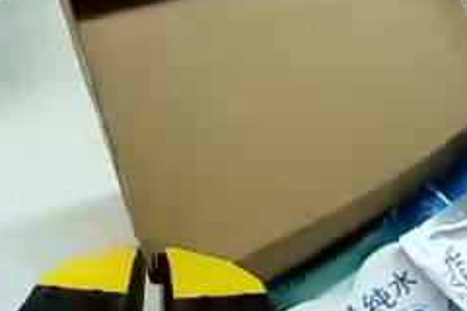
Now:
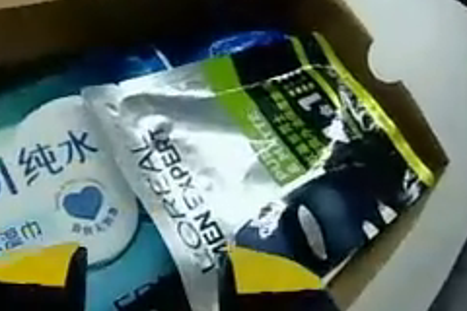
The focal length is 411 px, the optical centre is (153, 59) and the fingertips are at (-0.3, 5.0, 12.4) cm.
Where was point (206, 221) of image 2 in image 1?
out of view
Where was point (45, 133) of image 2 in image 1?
[377, 278]
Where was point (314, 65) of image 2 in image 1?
out of view
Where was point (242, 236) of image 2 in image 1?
out of view
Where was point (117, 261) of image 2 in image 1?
out of view
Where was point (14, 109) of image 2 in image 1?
[346, 266]
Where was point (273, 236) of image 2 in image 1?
out of view
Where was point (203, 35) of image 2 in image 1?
[462, 168]
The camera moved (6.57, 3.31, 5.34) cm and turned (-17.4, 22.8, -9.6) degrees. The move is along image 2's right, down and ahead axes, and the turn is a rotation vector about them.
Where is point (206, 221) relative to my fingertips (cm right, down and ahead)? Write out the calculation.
In image 1: out of view, so can't triangulate
Depth by eye ≈ 14.7 cm
Right of the camera ≈ 2.0 cm
Down from the camera ≈ 6.1 cm
Offset = (right, down, depth) − fingertips = (2.0, 6.1, 14.7) − (-0.3, 5.0, 12.4) = (2.3, 1.1, 2.3) cm
Is that point where the fingertips would close? no
